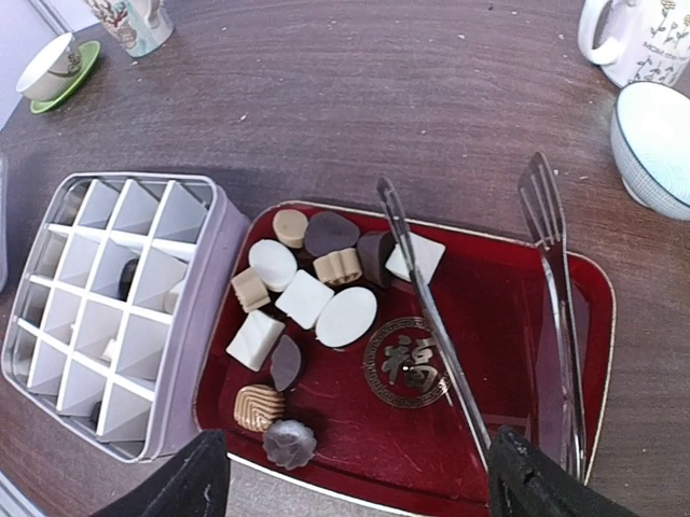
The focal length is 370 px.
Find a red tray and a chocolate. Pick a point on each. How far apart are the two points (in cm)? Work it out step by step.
Red tray: at (394, 449), depth ≈ 19.2 cm
Chocolate: at (331, 234), depth ≈ 22.6 cm
Gap in the image plane ≈ 13.1 cm
Depth gap = 22.6 − 19.2 = 3.4 cm
Total distance = √(gap in the image plane² + depth gap²) = √(13.1² + 3.4²) = 13.5 cm
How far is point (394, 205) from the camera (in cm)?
21.6
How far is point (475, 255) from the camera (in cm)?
22.3
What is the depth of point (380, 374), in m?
0.209
